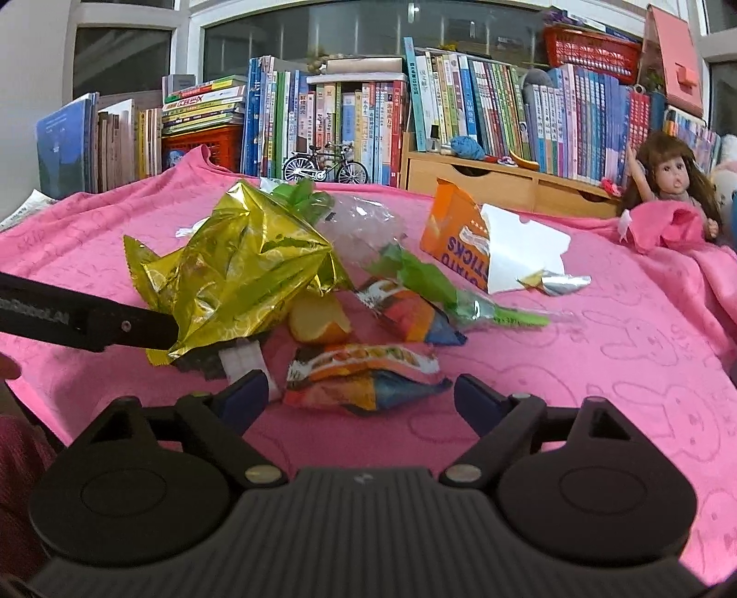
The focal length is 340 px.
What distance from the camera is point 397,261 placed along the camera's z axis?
0.221m

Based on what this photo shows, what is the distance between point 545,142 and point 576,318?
0.424 m

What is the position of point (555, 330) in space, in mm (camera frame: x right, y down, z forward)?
(155, 30, 249)

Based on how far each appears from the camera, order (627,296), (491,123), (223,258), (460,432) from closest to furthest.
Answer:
(460,432) < (223,258) < (627,296) < (491,123)

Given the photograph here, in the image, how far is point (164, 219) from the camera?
46.6 cm

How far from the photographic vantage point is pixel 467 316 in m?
0.235

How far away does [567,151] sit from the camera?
52.1cm

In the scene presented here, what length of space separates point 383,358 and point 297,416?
0.055 m

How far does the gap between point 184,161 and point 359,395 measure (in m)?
0.712

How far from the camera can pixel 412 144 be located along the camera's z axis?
2.049 feet

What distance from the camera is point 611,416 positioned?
0.071m

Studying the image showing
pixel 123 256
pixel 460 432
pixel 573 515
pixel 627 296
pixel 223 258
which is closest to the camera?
pixel 573 515

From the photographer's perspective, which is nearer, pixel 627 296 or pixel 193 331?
pixel 193 331

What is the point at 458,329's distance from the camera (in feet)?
0.772

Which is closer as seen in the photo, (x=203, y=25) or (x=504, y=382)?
(x=504, y=382)

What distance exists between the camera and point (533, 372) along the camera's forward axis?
20.6 cm

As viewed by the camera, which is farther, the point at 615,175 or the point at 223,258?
the point at 615,175

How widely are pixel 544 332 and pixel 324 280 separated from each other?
17.7 centimetres

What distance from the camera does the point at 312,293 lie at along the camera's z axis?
229 millimetres

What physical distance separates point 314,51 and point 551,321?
0.972 meters

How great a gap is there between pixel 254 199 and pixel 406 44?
1.766ft

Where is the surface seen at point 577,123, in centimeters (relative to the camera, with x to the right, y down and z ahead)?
(40.0, -32.3, 49.8)

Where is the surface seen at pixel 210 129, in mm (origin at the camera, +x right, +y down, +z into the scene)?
(-344, -366, 646)
